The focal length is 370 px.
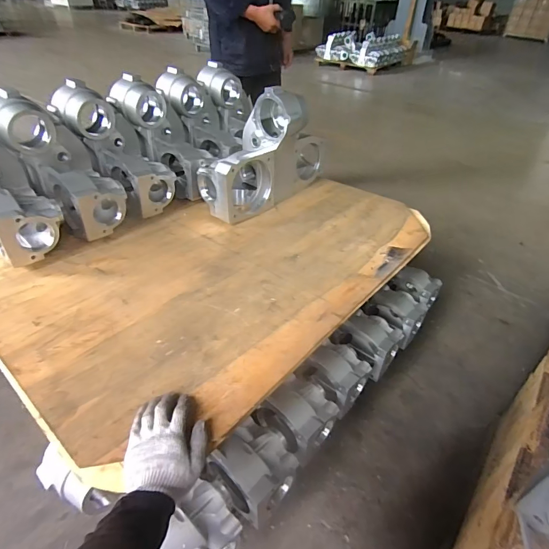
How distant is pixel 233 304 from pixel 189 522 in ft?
1.338

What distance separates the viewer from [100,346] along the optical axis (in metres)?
0.718

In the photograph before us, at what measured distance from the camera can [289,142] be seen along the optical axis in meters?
1.083

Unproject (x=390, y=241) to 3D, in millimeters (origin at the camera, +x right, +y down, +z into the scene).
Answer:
(319, -90, 1018)

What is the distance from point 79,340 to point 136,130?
653mm

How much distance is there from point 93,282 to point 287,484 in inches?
24.28

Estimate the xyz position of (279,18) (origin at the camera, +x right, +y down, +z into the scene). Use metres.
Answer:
(0.023, -1.090, 1.597)

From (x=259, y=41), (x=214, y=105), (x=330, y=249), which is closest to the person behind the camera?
(x=330, y=249)

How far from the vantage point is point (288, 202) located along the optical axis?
47.16 inches

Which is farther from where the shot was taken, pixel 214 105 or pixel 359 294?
pixel 214 105

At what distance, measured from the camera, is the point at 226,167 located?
39.07 inches

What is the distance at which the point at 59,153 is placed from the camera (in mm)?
937

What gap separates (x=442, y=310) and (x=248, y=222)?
0.926 metres

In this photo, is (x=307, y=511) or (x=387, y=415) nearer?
(x=307, y=511)

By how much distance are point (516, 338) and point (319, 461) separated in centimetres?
96.4

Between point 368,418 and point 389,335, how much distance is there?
0.306m

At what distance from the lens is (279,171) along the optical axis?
1120 mm

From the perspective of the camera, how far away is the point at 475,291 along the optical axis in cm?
161.3

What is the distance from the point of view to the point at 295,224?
109.9cm

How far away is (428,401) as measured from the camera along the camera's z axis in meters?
1.209

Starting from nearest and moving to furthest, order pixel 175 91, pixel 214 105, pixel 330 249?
pixel 330 249 < pixel 175 91 < pixel 214 105

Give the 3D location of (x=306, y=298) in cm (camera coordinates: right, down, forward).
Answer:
(7.2, 5.4, 82.4)

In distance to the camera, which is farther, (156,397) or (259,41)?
(259,41)
